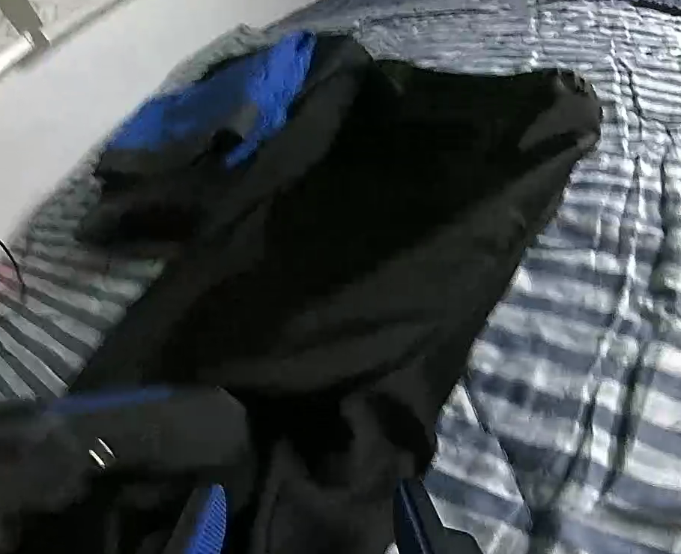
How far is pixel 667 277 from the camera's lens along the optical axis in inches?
6.33

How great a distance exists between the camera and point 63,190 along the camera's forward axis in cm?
59.2

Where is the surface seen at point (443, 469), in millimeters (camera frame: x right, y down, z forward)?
(38, 66, 149)

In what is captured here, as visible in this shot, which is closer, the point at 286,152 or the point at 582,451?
the point at 582,451

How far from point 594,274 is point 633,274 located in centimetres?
1.8

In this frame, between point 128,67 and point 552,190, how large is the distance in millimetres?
700

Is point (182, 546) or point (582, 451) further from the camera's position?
point (582, 451)

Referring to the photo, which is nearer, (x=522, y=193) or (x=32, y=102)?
(x=522, y=193)

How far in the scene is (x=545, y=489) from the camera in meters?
0.128

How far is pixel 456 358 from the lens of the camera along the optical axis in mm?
179

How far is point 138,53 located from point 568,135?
700mm

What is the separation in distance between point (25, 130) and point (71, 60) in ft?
0.431

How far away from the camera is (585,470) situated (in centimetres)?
12.6

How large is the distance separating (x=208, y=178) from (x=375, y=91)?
0.130 m

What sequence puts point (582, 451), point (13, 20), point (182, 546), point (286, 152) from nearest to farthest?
point (182, 546) → point (582, 451) → point (286, 152) → point (13, 20)

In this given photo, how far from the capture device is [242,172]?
0.275 m

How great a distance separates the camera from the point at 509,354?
173 mm

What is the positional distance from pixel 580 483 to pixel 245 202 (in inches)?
8.99

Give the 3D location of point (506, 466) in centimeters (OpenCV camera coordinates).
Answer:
(5.8, 6.2, 14.1)

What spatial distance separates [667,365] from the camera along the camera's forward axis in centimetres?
13.7

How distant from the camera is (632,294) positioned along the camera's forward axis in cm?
16.4

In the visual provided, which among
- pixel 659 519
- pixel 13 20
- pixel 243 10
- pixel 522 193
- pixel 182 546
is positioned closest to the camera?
pixel 182 546

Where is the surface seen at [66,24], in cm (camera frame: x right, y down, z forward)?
(-36.7, -38.1, 49.6)
